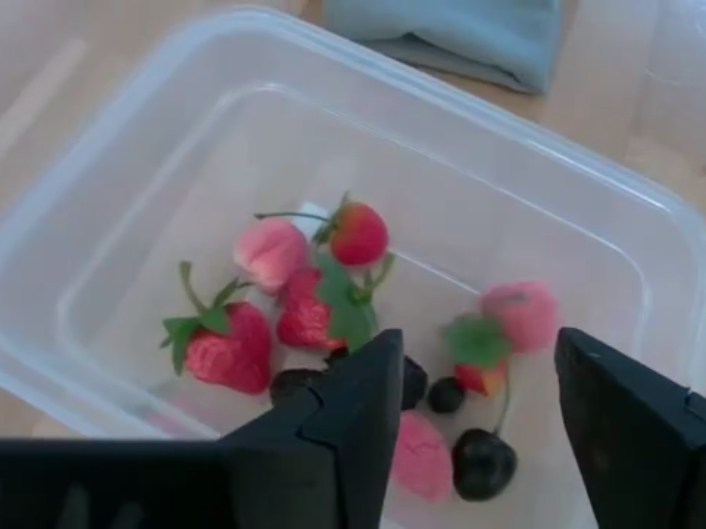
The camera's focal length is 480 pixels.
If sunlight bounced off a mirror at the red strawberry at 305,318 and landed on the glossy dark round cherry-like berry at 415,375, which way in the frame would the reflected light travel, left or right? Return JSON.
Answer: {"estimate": "right"}
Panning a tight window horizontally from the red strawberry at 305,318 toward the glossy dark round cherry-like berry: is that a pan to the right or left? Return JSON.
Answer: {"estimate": "right"}
